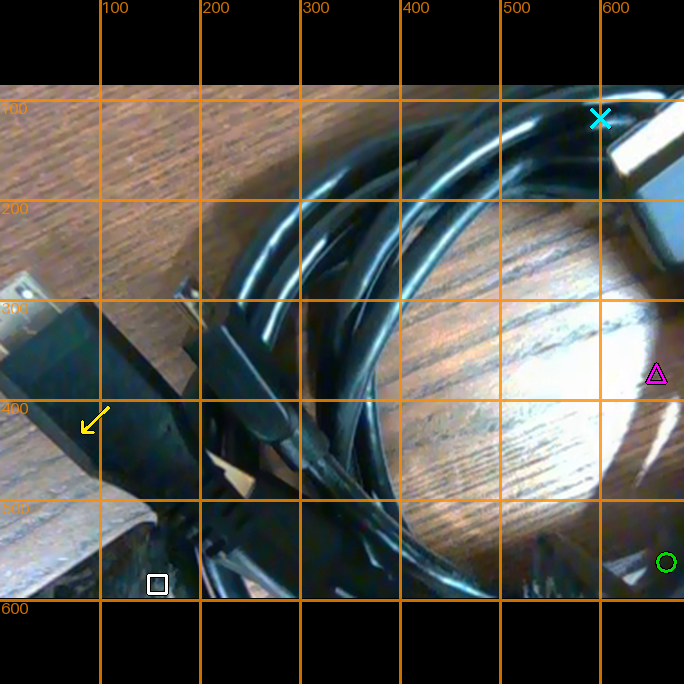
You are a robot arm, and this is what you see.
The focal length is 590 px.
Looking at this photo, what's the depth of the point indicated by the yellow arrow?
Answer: 0.09 m
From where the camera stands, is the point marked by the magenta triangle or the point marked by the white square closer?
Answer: the point marked by the white square
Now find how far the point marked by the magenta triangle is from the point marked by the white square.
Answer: 0.10 m
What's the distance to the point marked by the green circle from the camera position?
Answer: 0.12 m
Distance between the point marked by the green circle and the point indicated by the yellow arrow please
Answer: 0.12 m
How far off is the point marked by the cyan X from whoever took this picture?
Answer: 0.10 m
